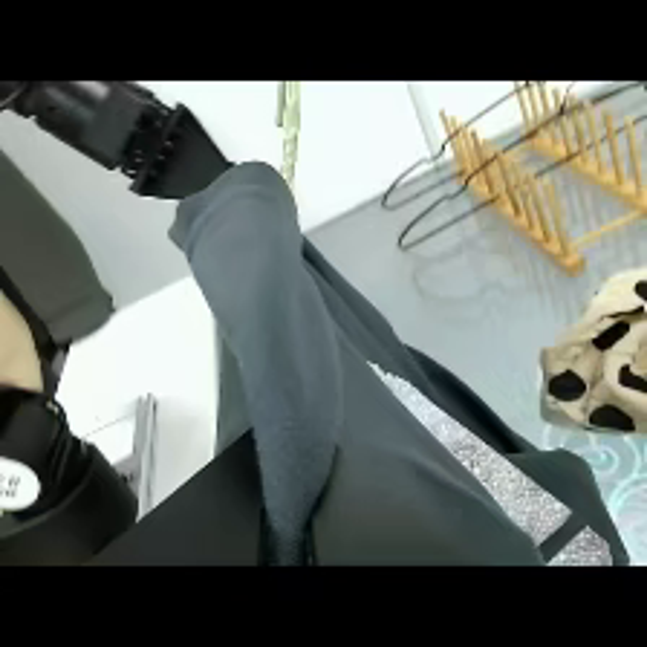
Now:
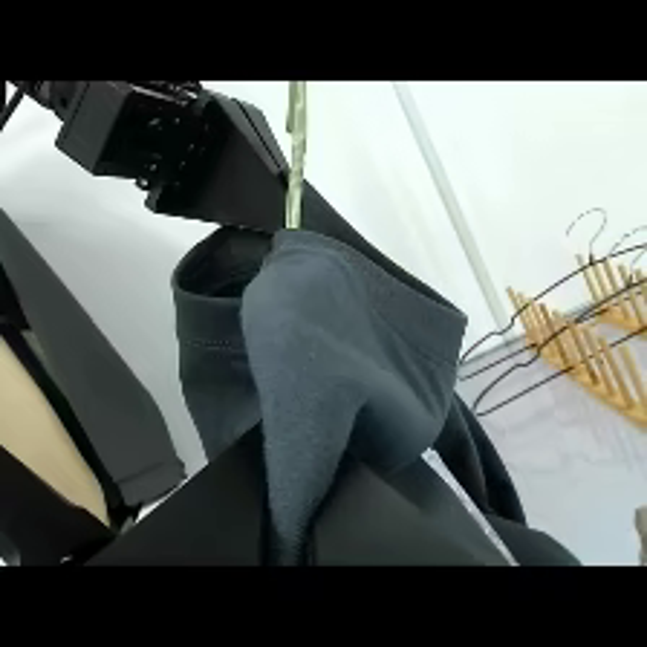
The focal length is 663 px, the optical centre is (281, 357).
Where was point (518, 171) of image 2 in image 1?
out of view
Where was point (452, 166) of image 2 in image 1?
out of view
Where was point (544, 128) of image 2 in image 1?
out of view
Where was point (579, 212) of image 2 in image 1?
out of view
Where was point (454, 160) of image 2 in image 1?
out of view
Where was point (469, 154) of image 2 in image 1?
out of view
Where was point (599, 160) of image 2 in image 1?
out of view
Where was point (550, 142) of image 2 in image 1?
out of view
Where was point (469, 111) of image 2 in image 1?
out of view
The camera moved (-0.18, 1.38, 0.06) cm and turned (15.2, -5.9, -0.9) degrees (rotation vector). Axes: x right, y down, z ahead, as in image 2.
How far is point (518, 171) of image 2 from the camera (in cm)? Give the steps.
In image 1: out of view, so can't triangulate
Depth ≈ 111.2 cm
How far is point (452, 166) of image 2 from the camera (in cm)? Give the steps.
In image 1: out of view, so can't triangulate
Depth ≈ 111.8 cm
